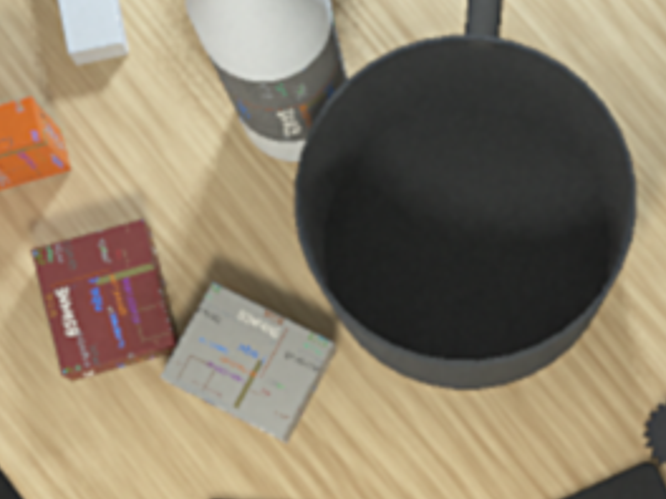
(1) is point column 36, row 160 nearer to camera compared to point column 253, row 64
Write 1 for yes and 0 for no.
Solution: 0
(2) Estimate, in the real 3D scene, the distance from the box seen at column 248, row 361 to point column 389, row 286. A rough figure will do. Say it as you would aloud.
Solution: Ten centimetres
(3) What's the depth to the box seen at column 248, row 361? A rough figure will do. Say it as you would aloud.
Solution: Ninety-two centimetres
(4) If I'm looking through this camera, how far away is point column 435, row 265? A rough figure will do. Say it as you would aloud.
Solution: Ninety-four centimetres
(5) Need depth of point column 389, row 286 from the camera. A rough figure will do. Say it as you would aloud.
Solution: Ninety-four centimetres
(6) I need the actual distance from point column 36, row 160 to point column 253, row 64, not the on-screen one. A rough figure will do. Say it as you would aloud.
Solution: Twenty-one centimetres
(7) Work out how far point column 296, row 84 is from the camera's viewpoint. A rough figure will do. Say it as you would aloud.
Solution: Eighty-four centimetres
